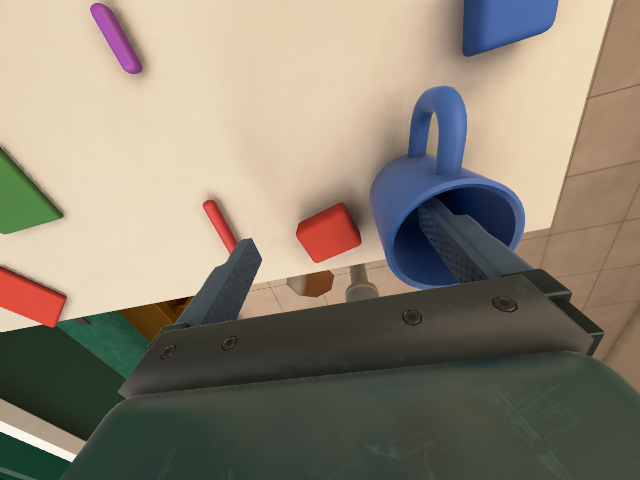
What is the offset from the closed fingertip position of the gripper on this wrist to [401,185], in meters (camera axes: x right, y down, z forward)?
(0.035, -0.024, -0.030)

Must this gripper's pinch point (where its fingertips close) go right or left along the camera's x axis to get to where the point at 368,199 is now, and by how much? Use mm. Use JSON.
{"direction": "right", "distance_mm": 31}

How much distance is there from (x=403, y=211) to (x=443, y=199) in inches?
3.54

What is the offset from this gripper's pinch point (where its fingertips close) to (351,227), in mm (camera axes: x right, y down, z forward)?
(15, -4, 20)

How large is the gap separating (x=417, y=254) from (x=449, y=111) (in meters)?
0.088

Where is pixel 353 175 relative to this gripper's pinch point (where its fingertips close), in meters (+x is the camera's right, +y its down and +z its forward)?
(0.017, -0.044, 0.021)

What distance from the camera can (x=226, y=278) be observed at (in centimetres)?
12.0

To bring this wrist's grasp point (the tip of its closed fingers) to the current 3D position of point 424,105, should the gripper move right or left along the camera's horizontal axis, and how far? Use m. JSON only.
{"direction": "right", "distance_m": 0.044}

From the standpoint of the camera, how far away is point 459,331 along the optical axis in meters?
0.050

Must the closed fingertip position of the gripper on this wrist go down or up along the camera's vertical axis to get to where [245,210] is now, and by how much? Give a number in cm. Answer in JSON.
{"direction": "up", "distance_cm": 2.0}

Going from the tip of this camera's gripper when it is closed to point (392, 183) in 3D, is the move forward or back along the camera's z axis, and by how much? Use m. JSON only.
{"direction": "back", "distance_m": 0.019}

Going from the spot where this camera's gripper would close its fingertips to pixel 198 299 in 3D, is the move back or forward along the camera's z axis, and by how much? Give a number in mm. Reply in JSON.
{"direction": "back", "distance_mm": 43}

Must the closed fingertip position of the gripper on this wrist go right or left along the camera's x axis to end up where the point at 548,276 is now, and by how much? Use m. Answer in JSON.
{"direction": "right", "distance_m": 0.060}

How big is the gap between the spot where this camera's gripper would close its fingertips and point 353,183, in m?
0.049

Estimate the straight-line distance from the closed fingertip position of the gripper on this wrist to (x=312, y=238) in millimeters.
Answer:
30

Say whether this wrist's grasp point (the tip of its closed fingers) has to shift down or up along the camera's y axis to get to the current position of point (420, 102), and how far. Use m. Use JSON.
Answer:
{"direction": "up", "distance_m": 0.066}

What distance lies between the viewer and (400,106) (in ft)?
0.488

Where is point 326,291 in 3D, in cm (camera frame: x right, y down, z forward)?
(4.0, 31.4, 137.7)

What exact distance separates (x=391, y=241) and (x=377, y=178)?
66 millimetres

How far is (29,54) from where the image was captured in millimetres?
142
